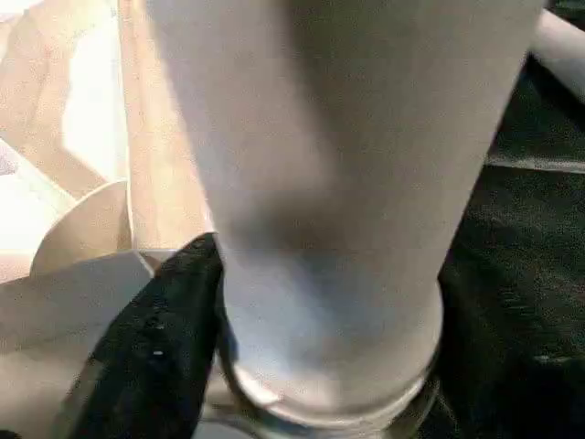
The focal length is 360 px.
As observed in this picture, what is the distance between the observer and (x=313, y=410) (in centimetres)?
7.3

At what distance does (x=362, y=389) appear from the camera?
7.2 cm

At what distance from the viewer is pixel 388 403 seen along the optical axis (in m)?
0.074

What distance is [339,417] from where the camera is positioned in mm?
72

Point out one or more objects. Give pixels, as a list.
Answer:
- tube [347,183]

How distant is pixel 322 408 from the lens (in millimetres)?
72

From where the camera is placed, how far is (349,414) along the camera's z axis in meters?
0.072
